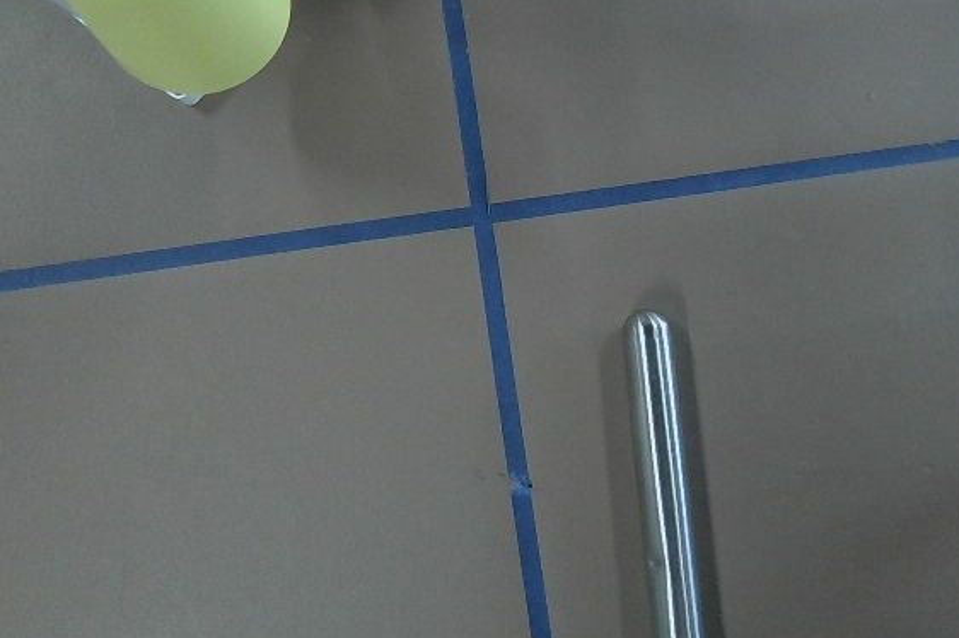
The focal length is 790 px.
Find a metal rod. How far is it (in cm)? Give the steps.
Position in the image: (650, 348)
Endpoints: (642, 493), (688, 488)
Size in pixels = √((688 − 642)² + (493 − 488)²) = 46 px
Actual size ≈ 2.2 cm
Depth = focal length × actual size / size in pixels = 790 × 2.2 / 46 = 37.8 cm
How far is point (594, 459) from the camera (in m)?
0.395
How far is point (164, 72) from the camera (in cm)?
29.8
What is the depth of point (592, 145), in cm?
40.1
